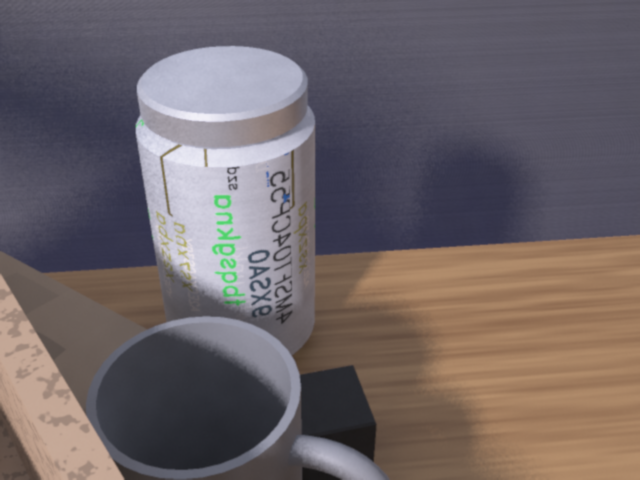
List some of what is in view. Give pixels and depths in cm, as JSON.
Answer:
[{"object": "jar", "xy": [231, 187], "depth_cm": 28.9}]

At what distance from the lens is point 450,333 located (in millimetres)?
382

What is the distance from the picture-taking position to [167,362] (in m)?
0.266

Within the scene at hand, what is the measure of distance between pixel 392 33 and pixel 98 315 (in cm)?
46.5

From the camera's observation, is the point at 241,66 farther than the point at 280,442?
Yes

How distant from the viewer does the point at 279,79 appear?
30.0 centimetres

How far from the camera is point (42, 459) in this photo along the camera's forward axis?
20.4cm

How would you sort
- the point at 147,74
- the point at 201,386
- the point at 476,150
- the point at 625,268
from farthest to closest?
1. the point at 476,150
2. the point at 625,268
3. the point at 147,74
4. the point at 201,386

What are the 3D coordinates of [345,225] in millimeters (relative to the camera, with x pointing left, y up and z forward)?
(-30, 17, 872)

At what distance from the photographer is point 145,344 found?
0.838 ft

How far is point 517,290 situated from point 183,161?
0.697ft

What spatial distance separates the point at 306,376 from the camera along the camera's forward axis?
0.312 meters

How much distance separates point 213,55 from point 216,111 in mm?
53

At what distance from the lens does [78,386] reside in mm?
351

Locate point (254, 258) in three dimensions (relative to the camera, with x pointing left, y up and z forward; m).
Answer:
(0.028, -0.008, 0.313)

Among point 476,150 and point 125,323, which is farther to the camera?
point 476,150

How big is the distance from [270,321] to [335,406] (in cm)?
5.7

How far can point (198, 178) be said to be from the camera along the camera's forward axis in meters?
0.287
